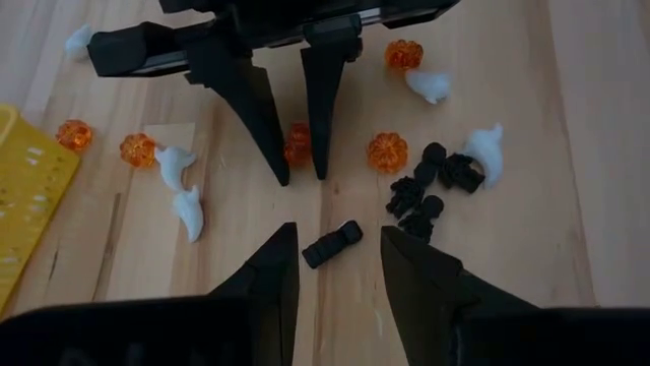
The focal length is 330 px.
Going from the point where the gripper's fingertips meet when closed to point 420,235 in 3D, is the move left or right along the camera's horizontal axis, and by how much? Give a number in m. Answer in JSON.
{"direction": "right", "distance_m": 0.039}

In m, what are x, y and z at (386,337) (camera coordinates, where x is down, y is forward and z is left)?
(0.078, 0.170, -0.031)

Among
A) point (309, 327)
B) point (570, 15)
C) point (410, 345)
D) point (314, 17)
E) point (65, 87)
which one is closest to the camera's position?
point (410, 345)

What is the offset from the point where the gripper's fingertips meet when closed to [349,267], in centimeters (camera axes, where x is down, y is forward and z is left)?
(2.6, 7.3, -0.3)

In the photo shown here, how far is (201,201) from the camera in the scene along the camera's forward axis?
21.1cm

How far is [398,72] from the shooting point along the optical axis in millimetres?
210

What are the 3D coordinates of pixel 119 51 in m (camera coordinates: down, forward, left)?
(-0.067, 0.162, 0.103)

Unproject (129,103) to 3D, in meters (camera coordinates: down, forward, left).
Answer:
(-0.062, 0.246, 0.149)

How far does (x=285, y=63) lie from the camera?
229 millimetres

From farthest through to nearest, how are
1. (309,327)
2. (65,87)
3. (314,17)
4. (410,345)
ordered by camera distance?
1. (65,87)
2. (309,327)
3. (314,17)
4. (410,345)

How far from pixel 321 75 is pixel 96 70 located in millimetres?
115

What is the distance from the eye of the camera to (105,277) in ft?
0.688

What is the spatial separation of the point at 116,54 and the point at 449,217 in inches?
7.56

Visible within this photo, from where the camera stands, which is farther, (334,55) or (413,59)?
(413,59)

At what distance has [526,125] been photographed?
186mm

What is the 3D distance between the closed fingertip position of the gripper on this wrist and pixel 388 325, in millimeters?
85

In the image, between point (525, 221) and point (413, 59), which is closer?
point (525, 221)

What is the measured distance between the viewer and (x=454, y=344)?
0.214 feet

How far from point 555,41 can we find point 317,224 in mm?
180

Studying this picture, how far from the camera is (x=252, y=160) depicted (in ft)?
0.698

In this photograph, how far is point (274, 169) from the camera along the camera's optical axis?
19.5 cm

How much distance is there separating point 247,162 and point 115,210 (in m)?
0.098

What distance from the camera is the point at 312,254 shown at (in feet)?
0.584

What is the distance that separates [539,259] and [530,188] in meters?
0.038

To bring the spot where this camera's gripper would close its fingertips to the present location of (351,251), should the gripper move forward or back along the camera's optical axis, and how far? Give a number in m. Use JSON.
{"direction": "forward", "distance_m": 0.075}

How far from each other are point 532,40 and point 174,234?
253 millimetres
